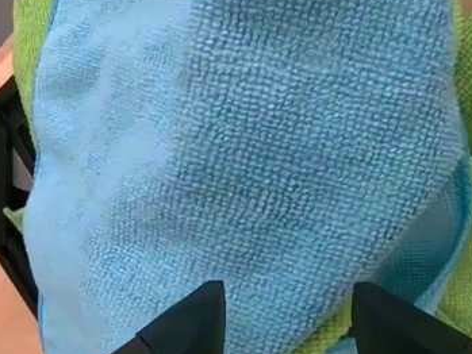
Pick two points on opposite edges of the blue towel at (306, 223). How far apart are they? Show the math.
Real size: about 17.0 cm
Edge pixels: (25, 223), (467, 223)
Size in the image = 467 - 25 = 442 px
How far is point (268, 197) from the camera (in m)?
0.109
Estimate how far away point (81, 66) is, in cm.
15.4
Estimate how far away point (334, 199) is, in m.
0.108
